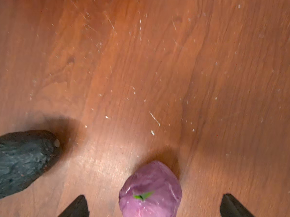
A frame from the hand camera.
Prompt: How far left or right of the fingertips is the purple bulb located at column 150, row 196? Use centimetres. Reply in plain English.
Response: 0.3 centimeters left, approximately.

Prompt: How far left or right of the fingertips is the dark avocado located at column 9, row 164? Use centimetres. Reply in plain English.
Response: 13.3 centimeters left, approximately.

